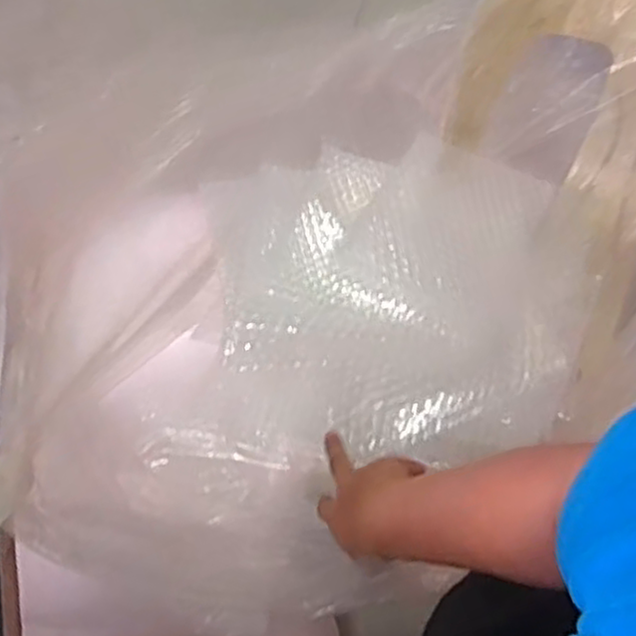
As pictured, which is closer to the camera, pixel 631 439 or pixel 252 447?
pixel 631 439

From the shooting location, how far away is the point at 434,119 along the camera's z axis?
0.874m

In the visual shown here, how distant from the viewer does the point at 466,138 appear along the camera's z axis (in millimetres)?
871

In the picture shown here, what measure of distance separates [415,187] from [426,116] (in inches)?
4.34

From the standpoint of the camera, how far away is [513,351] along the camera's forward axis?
678 millimetres

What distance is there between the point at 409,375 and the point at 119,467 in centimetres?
29.3

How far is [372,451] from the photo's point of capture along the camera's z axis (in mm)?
685

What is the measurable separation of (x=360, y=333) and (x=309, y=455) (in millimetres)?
168

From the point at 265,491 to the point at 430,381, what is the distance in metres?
0.216

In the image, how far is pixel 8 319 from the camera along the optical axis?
2.038 feet

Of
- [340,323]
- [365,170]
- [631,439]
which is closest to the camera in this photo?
[631,439]

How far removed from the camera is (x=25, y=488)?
556mm

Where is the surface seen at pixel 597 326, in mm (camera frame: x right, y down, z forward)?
(324, 10, 842)

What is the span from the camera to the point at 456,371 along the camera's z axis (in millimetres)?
675

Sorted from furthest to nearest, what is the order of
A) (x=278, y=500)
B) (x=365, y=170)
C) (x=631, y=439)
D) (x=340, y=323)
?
(x=365, y=170) > (x=278, y=500) > (x=340, y=323) > (x=631, y=439)

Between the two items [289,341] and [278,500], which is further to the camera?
[278,500]

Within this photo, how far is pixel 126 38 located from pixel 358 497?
76.40 inches

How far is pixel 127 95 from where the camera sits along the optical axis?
1.983 m

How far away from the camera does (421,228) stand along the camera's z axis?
2.753ft

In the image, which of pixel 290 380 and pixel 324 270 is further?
pixel 290 380

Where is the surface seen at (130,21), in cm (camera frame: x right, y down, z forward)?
(-55.3, -88.2, 222.0)

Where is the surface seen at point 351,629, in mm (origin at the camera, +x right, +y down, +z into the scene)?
(49, 430, 1046)

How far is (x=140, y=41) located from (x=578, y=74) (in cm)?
167.1
